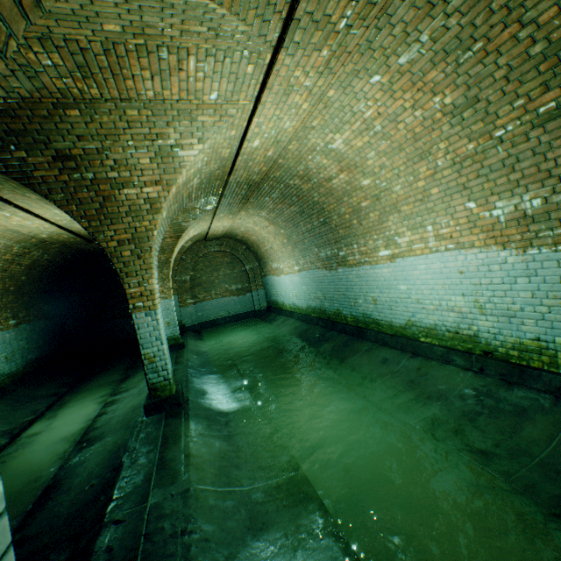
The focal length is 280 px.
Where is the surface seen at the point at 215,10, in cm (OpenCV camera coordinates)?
(-51, -210, 218)

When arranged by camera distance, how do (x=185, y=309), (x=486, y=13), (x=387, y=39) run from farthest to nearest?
(x=185, y=309), (x=387, y=39), (x=486, y=13)

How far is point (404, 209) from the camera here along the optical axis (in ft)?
16.5

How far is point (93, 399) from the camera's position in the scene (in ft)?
25.6

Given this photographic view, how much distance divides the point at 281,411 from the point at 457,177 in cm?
475

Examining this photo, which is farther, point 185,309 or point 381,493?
point 185,309

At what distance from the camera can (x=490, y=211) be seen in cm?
375

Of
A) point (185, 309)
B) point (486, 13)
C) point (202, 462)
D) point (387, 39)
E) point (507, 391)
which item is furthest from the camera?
point (185, 309)

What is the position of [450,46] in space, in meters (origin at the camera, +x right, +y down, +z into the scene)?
(1.75, -2.41, 2.88)

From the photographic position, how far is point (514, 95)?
2.94m

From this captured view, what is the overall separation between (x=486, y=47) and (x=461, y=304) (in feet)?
10.8

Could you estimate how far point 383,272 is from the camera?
19.9 ft

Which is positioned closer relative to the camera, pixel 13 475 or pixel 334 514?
pixel 334 514

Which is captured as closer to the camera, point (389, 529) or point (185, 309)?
point (389, 529)

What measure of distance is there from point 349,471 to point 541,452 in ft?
6.65

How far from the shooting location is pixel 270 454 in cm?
380

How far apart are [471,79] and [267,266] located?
11.4 metres

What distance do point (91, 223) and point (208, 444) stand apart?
3.79 metres

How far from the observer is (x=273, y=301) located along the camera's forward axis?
14445 millimetres

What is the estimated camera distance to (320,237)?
8156mm

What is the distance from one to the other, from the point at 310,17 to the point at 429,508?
4.75 meters

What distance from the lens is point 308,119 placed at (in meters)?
4.44

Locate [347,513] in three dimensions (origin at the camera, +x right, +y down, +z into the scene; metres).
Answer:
(0.69, 2.38, 2.87)
